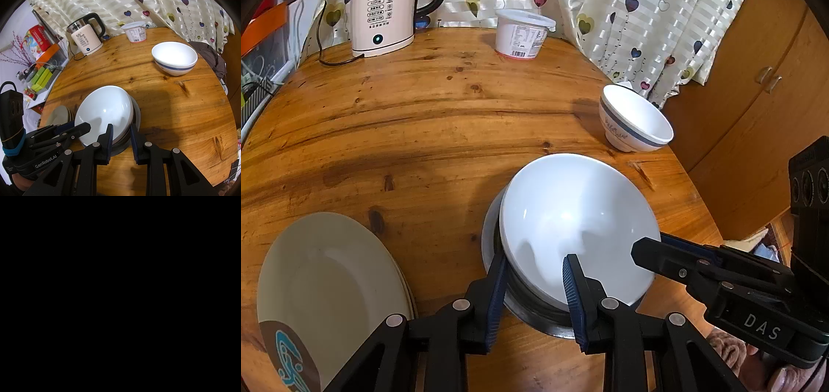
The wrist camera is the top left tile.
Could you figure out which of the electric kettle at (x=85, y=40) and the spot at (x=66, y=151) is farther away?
Looking at the electric kettle at (x=85, y=40) and the spot at (x=66, y=151), the one further back is the electric kettle at (x=85, y=40).
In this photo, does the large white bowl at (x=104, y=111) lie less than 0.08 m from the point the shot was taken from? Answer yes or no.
No.
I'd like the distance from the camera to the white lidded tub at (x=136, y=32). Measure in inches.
The white lidded tub at (x=136, y=32) is at a depth of 12.3 in.
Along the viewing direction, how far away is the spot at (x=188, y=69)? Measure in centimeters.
The estimated depth of the spot at (x=188, y=69) from the camera is 14.1 cm.
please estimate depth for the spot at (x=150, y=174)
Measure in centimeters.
Along the camera's viewing axis, the spot at (x=150, y=174) is 4.4 cm out.
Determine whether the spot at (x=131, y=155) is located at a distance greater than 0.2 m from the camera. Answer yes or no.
No.
